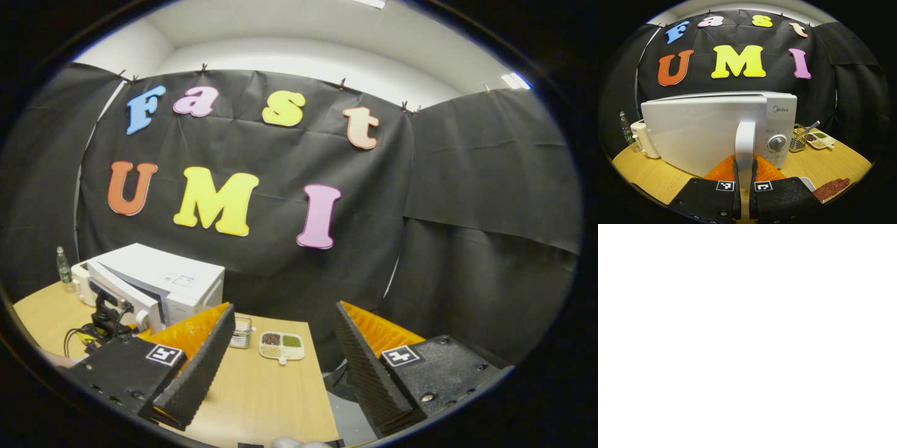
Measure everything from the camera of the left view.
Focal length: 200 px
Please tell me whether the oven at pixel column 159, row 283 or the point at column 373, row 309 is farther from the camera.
I think the point at column 373, row 309.
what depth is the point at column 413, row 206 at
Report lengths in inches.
Its depth is about 35.0 in.
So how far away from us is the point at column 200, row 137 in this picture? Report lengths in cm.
Depth: 77.1 cm.
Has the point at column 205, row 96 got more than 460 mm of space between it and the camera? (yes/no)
yes
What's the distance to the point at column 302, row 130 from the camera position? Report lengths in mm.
Somewhere near 861 mm.
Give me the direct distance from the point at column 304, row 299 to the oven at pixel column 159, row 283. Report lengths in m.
It's about 0.665 m.
